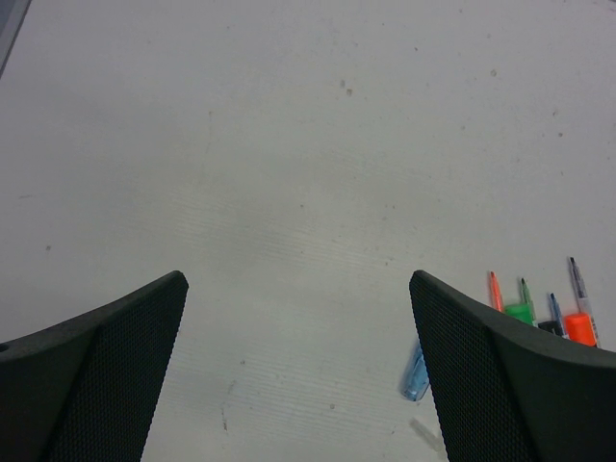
Distance from camera to the spot at (450, 32): does it exceed 0.3 metres? (yes/no)
Answer: Yes
Distance from camera to the spot at (98, 415): does it exceed 0.2 metres? (yes/no)
Answer: No
Distance from camera to the spot at (22, 29): does it exceed 0.6 metres? (yes/no)
Answer: No
Distance from camera to the spot at (220, 303): does it exceed 0.2 metres? (yes/no)
Answer: Yes
